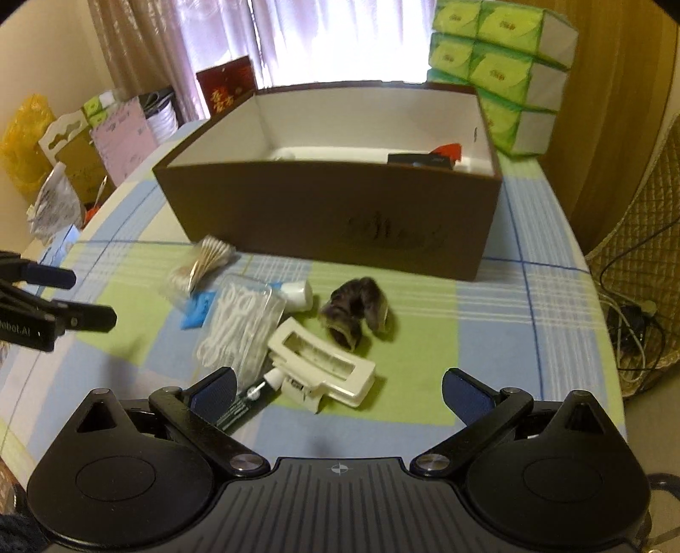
**How far from the camera would you say the spot at pixel x=534, y=517 is? (Unit: centimeters)**
About 3.6 centimetres.

**Tell me which of the spot at pixel x=564, y=237 and the spot at pixel x=381, y=188 is more distant from the lens.**
The spot at pixel x=564, y=237.

**If you stretched a string from the spot at pixel x=101, y=341 straight to the spot at pixel x=219, y=134, how long would it be? (Unit: centimeters)**
About 31.2 centimetres.

**Let me know the depth of the spot at pixel x=271, y=189. (Unit: centimeters)**
About 26.7 centimetres.

